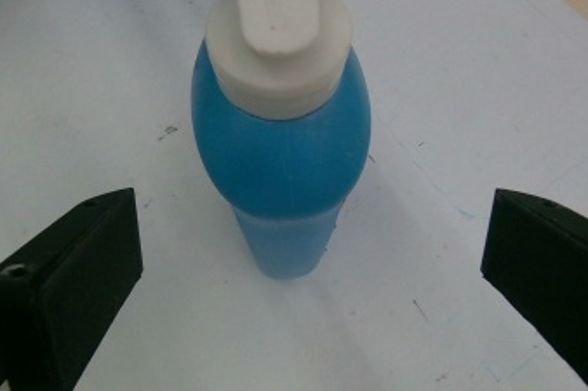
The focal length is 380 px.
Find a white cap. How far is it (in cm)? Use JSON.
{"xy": [277, 37], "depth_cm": 7.0}
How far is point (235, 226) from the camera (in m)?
0.260
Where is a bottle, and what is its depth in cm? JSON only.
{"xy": [282, 120], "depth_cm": 9.1}
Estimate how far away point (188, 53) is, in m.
0.309
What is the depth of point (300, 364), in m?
0.229
